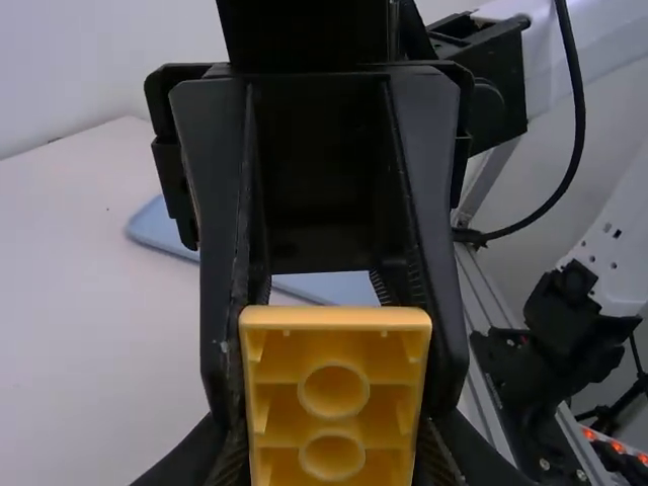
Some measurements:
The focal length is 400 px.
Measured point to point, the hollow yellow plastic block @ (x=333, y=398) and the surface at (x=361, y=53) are 0.11 meters apart.
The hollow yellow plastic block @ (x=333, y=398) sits 0.07 meters from the camera.
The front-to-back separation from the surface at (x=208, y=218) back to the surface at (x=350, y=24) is 0.05 meters.
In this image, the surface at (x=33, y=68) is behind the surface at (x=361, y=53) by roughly 0.44 meters.
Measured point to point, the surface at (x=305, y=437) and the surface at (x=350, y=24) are 0.11 meters apart.
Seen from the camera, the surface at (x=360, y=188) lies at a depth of 0.13 meters.
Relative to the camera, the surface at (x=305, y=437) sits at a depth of 0.07 meters.
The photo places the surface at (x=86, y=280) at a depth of 0.41 meters.
